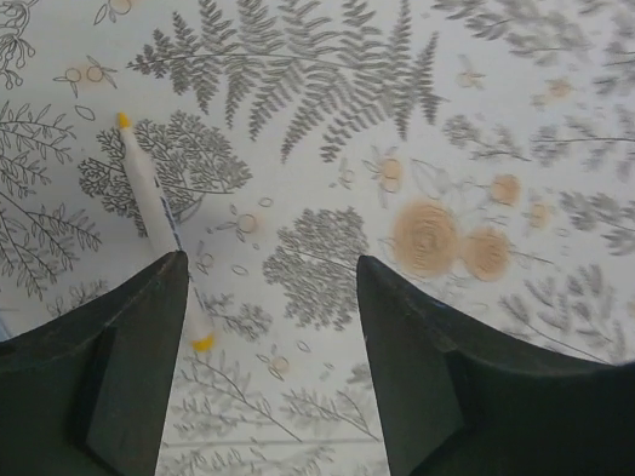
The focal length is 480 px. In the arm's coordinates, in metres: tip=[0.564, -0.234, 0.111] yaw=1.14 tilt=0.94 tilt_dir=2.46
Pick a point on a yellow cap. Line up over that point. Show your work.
Yellow cap: pixel (205, 344)
Where the gripper would land: (219, 250)
Offset right in the image ~ -0.008 m
Offset up in the image ~ -0.042 m
Image right, in the arm's axes = (cos(yaw), sin(yaw)) = (cos(1.14), sin(1.14)) = (0.418, 0.909)
Image up, in the arm's axes = (-sin(yaw), cos(yaw)) = (-0.909, 0.418)
Move = offset right * image right + offset up * image up = -0.008 * (0.418, 0.909) + (-0.042) * (-0.909, 0.418) = (0.035, -0.025) m
Goal = tip + move = (0.564, -0.234) + (0.035, -0.025) = (0.599, -0.259) m
Length of the move = sqrt(0.035**2 + (-0.025)**2) = 0.043 m
Lined up to begin with (within 0.02 m)? 0.043 >= 0.02, so no
